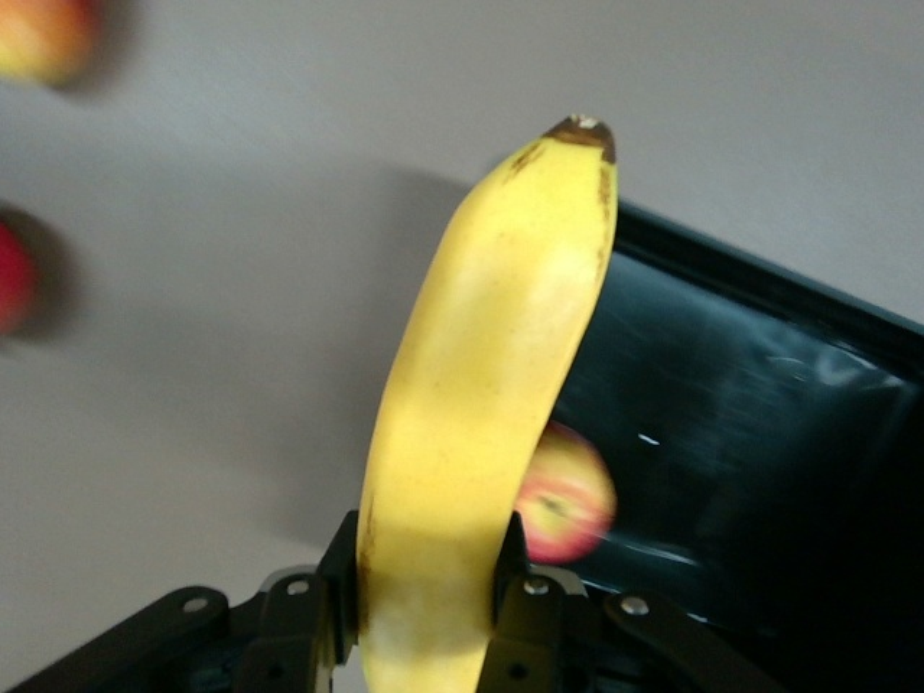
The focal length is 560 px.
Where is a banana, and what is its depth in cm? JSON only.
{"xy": [484, 391], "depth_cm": 11.0}
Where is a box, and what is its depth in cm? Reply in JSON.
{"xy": [765, 435], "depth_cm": 36.1}
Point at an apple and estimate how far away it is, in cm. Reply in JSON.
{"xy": [576, 506], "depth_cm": 29.2}
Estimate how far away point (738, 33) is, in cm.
30.2
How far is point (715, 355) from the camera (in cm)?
34.6
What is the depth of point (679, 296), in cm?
33.7
